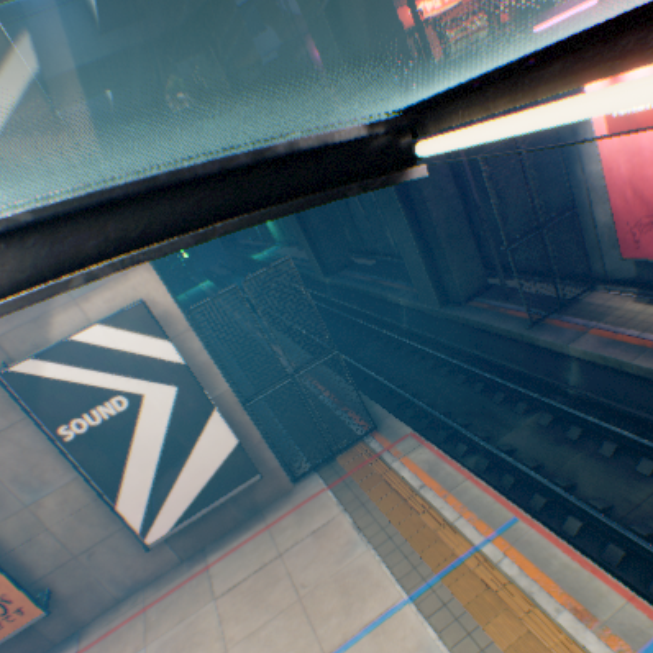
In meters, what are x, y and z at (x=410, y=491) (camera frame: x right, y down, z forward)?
(1.78, 3.47, 10.49)

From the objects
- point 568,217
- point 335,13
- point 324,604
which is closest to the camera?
point 324,604

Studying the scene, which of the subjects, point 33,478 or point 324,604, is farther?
point 33,478

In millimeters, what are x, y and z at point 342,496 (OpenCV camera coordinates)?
(381, 3856, 11498)

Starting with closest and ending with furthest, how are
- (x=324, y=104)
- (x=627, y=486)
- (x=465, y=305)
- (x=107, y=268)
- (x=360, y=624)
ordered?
(x=107, y=268), (x=360, y=624), (x=627, y=486), (x=465, y=305), (x=324, y=104)

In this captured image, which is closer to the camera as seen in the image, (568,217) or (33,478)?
(33,478)

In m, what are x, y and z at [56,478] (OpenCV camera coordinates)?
(-5.31, 3.12, 11.06)

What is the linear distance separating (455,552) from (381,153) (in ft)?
25.0

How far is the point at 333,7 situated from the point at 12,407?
13477 millimetres

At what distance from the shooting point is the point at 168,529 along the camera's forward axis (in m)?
11.0

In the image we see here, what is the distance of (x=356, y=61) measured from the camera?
16.6m

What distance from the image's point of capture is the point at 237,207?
271cm

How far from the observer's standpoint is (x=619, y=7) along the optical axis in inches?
434

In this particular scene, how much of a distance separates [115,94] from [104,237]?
3940 centimetres

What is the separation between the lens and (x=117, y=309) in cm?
1095

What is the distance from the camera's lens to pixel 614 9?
36.6 feet

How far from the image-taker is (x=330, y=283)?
102 feet

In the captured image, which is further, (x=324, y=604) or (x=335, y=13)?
(x=335, y=13)

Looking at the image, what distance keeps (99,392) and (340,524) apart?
17.3 ft

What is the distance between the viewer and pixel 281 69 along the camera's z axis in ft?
111

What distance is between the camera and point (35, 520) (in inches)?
435

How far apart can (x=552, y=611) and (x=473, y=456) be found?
5903mm

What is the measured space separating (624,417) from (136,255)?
1209cm
